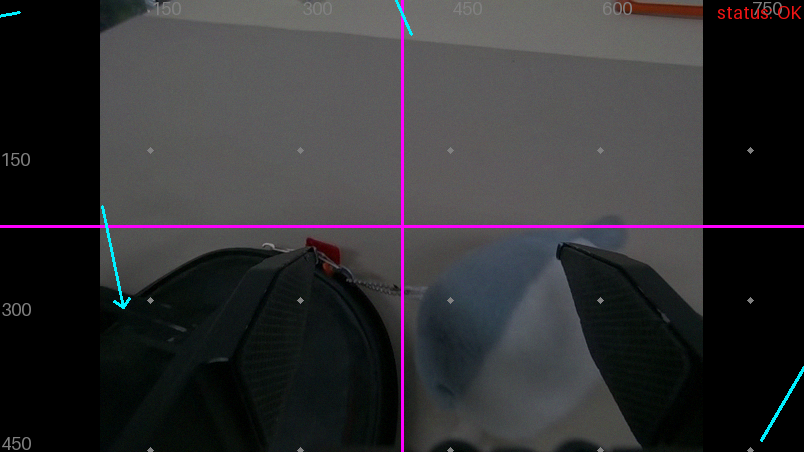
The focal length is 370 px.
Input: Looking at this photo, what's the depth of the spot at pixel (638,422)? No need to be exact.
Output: 71mm
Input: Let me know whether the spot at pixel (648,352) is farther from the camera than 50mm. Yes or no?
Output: Yes
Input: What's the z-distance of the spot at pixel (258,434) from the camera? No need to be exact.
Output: 65mm
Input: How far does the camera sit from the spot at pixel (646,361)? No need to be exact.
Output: 68mm
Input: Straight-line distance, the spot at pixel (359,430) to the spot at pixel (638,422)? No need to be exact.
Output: 112mm
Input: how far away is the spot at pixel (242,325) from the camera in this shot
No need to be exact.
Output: 64mm
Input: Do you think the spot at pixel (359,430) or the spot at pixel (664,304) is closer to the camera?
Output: The spot at pixel (664,304)
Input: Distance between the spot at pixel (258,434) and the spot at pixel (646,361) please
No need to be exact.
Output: 73mm
